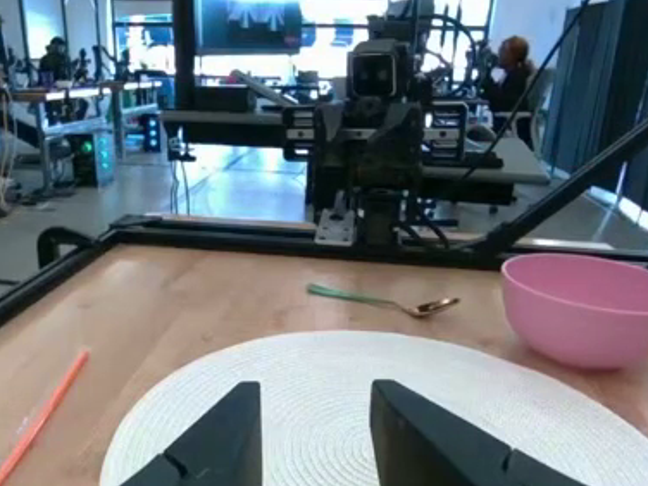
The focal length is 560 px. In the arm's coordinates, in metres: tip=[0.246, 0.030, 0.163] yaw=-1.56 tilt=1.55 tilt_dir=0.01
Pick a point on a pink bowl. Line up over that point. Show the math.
Pink bowl: at (595, 311)
Where the gripper would land: below the image
Offset right in the image ≈ 0.251 m
Offset up in the image ≈ 0.302 m
Image right, in the arm's axes = (cos(yaw), sin(yaw)) = (cos(-1.56), sin(-1.56)) = (0.011, -1.000)
Image up, in the arm's axes = (-sin(yaw), cos(yaw)) = (1.000, 0.011)
Move = offset right × image right + offset up × image up = 0.251 × (0.011, -1.000) + 0.302 × (1.000, 0.011) = (0.305, -0.248) m
Goal = tip + move = (0.246, 0.030) + (0.305, -0.248) = (0.551, -0.218) m
Distance to move = √(0.305² + (-0.248)²) = 0.393 m
Lined up before the move (within 0.02 m)? 0.393 ≥ 0.02, so no
